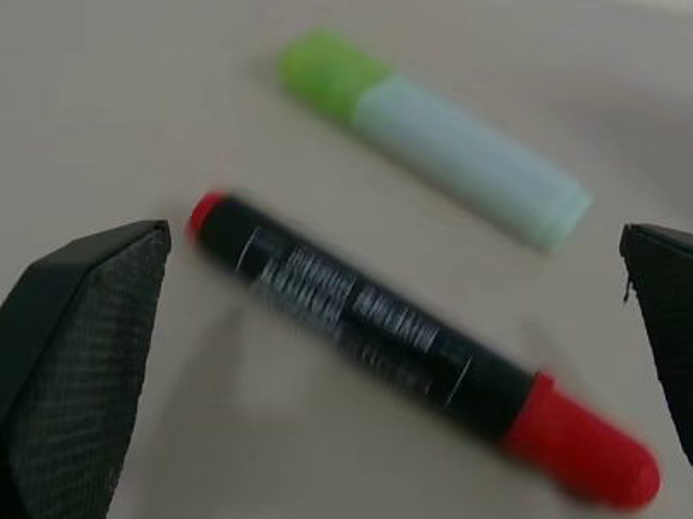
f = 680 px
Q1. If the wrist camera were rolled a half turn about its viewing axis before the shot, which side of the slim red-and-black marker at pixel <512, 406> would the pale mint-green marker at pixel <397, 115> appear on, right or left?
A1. Right.

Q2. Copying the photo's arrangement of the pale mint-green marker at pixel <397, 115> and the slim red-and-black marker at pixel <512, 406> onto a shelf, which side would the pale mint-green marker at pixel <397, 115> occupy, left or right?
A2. Left.

